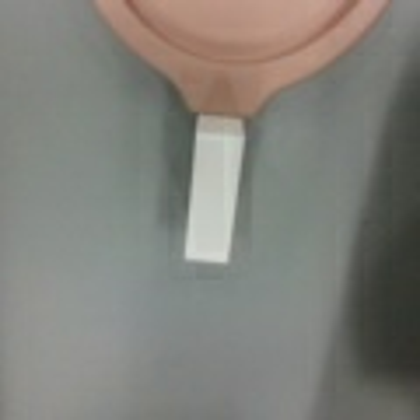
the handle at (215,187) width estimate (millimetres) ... 19
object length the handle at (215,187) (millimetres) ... 61
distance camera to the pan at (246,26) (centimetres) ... 22.4
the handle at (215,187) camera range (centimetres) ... 21.6
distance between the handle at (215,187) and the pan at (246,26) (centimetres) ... 6.9
